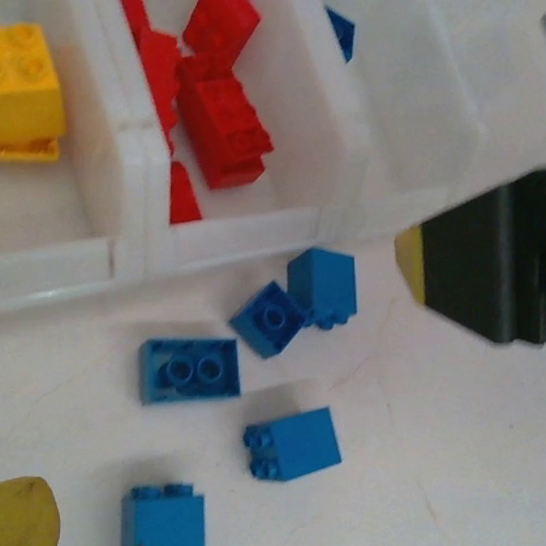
The side of the gripper that the yellow legos @ (13, 85) is on is the left.
In the pointing direction, the distance still to close between the jaws and the blue legos @ (292, 445) is 14.3 cm.
To bring the tool in line with the tray @ (17, 276), nudge it left.
Aligning the fingers with the yellow legos @ (13, 85), as seen in the wrist camera, takes a vertical move of 6.6 cm up.
For the fingertips to be even with the tray @ (17, 276), the arm must advance 13.0 cm.
